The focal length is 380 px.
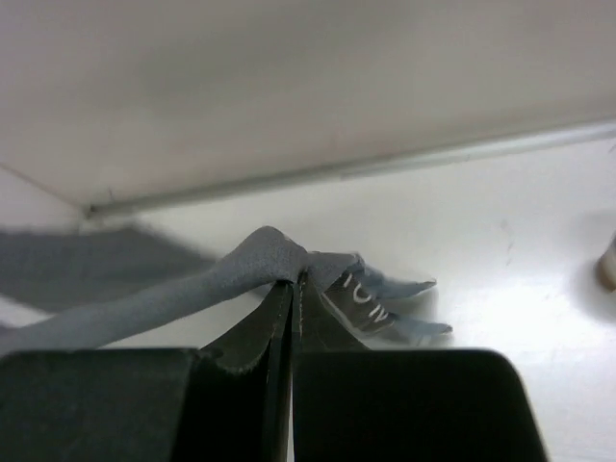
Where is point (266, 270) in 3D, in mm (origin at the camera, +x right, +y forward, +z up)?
(-19, 168, -16)

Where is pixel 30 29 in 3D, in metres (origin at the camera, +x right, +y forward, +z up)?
(-0.339, 0.457, 0.248)

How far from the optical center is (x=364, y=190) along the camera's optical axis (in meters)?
0.635

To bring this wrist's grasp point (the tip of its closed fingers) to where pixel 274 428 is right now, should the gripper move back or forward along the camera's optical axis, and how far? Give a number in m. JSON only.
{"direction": "back", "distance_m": 0.081}

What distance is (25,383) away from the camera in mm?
32

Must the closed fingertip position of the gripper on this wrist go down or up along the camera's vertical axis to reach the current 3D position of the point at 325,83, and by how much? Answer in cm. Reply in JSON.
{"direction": "up", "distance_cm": 22.0}

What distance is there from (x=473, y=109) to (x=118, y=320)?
1.694ft

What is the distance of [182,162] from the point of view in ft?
2.193

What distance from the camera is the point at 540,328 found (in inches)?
17.94

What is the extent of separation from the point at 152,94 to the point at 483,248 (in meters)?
0.512

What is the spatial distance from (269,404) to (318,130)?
0.555m

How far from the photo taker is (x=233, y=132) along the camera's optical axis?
0.598 meters

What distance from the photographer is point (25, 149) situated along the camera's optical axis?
655mm

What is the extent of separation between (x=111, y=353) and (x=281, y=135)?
0.587 m

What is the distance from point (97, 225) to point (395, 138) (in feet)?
2.258

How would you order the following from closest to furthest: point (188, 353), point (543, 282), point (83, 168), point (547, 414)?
point (188, 353) < point (547, 414) < point (543, 282) < point (83, 168)

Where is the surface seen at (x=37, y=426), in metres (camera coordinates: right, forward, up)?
(-0.022, 0.030, -0.015)

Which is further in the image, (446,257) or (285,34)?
(446,257)

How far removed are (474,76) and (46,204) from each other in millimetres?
852

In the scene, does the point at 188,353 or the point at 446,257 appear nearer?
the point at 188,353

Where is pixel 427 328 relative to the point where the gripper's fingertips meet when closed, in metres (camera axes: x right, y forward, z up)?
(0.159, 0.345, -0.104)

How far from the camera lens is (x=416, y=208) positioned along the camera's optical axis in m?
0.585

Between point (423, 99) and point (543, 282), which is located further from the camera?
point (423, 99)

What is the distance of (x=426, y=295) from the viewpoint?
20.44 inches

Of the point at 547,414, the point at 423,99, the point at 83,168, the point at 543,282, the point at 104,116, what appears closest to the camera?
the point at 547,414

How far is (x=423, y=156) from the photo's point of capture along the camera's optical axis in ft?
2.019

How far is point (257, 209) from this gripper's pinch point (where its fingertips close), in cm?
56.0
